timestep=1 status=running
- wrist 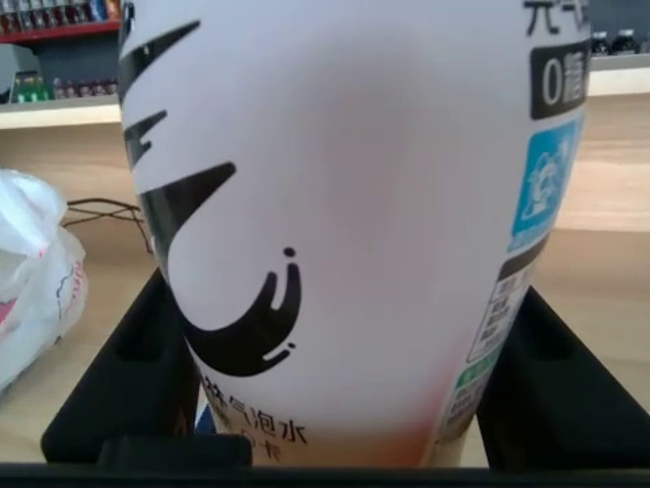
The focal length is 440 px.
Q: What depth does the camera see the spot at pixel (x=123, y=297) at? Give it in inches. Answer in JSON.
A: {"result_in": 16.4}
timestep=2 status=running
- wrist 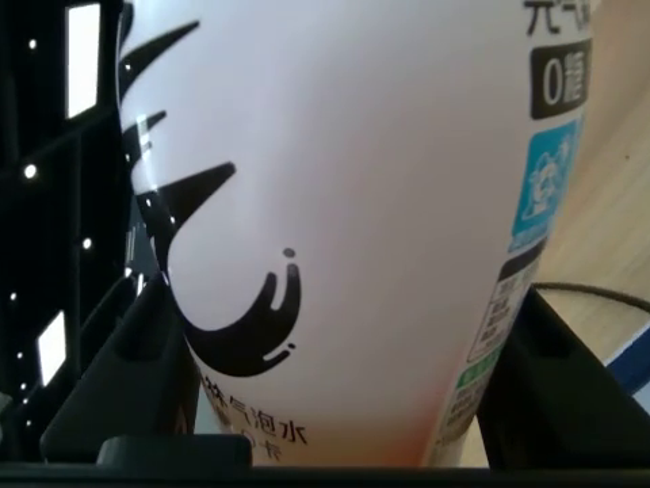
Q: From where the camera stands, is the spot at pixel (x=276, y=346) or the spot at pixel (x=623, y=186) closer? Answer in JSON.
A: {"result": "spot at pixel (x=276, y=346)"}
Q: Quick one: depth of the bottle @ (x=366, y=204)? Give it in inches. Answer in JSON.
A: {"result_in": 2.1}
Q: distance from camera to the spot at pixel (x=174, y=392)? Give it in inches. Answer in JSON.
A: {"result_in": 2.9}
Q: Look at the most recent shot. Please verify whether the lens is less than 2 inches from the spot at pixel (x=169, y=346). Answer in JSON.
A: {"result": false}
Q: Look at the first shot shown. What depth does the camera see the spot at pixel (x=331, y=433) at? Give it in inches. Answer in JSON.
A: {"result_in": 2.9}
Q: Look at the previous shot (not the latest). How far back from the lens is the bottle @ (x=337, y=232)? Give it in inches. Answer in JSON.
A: {"result_in": 2.2}
